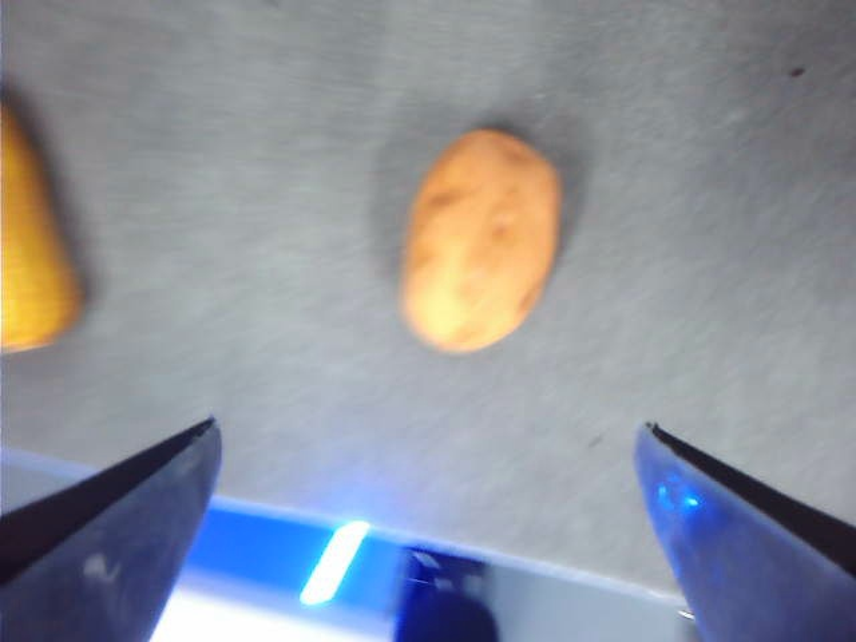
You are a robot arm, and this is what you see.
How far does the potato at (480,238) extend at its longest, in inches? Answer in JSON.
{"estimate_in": 3.8}
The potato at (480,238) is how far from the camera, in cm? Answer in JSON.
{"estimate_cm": 25.2}
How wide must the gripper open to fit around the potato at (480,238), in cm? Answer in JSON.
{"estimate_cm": 6.6}
